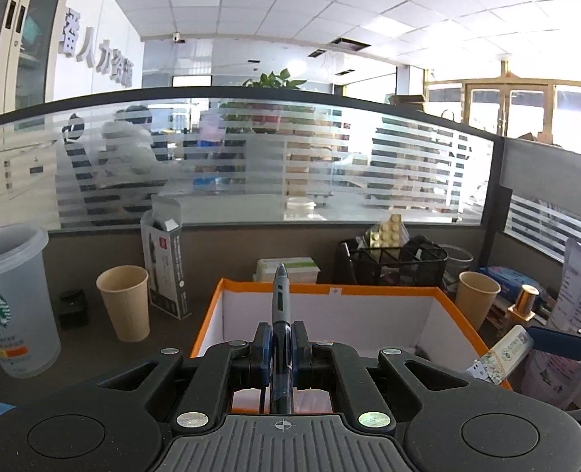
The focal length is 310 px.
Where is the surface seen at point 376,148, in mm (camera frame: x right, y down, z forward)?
(150, -154, 512)

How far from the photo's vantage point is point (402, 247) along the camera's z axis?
52.8 centimetres

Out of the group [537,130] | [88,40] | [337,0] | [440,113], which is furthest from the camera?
[440,113]

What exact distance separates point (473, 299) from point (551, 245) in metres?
0.272

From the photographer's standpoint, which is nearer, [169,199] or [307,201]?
[169,199]

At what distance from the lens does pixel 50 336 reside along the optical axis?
1.023 feet

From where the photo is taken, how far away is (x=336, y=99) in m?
0.465

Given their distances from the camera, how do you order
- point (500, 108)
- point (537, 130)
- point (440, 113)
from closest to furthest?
point (537, 130) → point (500, 108) → point (440, 113)

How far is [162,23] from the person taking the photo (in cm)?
319.2

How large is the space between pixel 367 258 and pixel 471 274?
7.45 inches

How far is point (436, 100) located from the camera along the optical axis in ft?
15.358

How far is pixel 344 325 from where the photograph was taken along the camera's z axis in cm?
38.7

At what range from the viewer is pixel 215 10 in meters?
2.974

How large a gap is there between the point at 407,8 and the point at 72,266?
12.292 feet

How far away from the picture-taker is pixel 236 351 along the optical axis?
0.312ft

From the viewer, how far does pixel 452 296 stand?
0.540 meters

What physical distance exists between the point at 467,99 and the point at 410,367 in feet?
17.435

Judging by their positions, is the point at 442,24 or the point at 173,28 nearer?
the point at 442,24

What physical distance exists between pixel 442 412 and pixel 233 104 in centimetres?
46.1

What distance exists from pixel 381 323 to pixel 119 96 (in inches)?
19.59

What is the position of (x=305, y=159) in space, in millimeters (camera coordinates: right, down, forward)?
(25, -123, 490)

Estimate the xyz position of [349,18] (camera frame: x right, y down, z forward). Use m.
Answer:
(0.752, -2.764, 3.176)
